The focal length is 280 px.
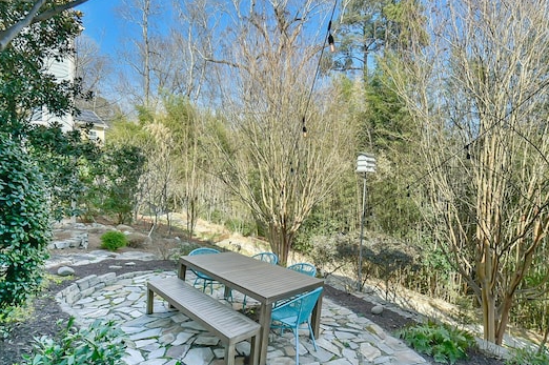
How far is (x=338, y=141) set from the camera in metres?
4.83

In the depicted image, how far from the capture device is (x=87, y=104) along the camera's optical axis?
13.1m

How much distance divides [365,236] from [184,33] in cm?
873

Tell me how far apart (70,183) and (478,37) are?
5289mm

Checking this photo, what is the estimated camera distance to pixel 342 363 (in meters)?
2.35

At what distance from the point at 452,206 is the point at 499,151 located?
25.7 inches

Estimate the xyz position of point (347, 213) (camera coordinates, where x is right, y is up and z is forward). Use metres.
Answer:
(1.64, -0.67, 6.14)

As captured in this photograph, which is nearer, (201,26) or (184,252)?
(184,252)

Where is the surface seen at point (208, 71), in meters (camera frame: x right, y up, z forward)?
(-1.48, 2.58, 6.77)

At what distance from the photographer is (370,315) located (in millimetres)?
3401

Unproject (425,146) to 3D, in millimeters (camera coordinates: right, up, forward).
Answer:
(1687, 397, 3029)

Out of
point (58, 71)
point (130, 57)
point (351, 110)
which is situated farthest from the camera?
point (130, 57)

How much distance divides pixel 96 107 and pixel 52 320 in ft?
40.2

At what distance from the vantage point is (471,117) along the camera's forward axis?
2.63 m

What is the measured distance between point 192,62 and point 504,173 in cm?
964

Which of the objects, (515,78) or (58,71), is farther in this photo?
(58,71)

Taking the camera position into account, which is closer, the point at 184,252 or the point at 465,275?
the point at 465,275

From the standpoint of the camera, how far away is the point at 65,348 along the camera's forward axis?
1686 mm

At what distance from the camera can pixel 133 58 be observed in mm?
12280

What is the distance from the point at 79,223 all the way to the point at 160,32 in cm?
825

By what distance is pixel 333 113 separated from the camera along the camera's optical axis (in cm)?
489

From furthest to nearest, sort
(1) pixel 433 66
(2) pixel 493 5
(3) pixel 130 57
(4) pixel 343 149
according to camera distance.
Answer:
(3) pixel 130 57 → (4) pixel 343 149 → (1) pixel 433 66 → (2) pixel 493 5

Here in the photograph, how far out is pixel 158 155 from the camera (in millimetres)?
7257
